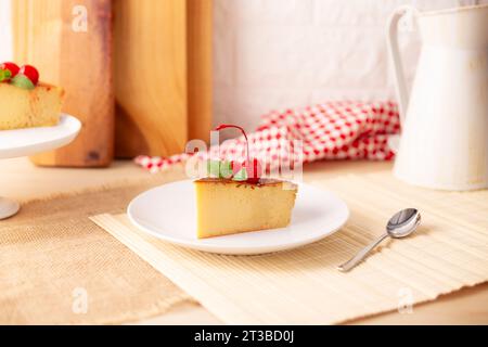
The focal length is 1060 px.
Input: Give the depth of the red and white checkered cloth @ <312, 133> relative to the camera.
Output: roughly 1411 mm
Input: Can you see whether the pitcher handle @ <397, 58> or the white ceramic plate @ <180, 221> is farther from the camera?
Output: the pitcher handle
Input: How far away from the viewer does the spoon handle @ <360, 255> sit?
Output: roughly 998 mm
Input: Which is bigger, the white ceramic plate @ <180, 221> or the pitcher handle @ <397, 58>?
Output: the white ceramic plate
